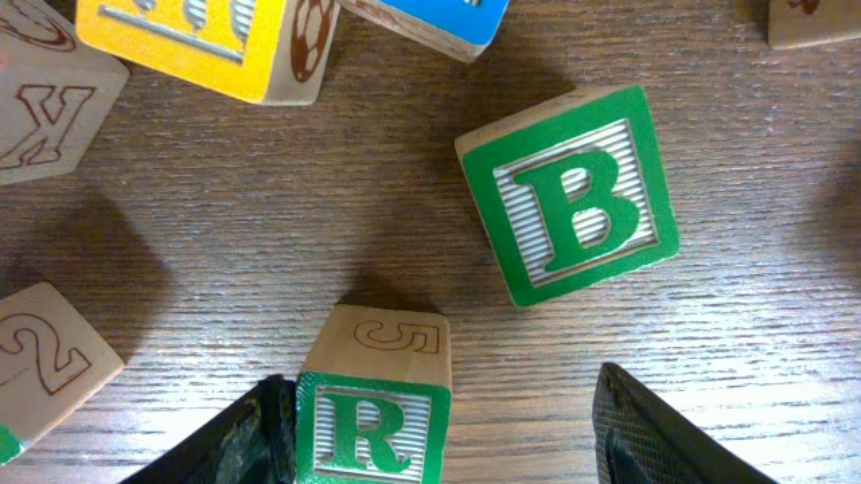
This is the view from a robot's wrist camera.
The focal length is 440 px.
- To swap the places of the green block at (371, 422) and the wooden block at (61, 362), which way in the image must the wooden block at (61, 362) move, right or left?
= right
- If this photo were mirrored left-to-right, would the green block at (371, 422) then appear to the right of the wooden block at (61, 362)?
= no
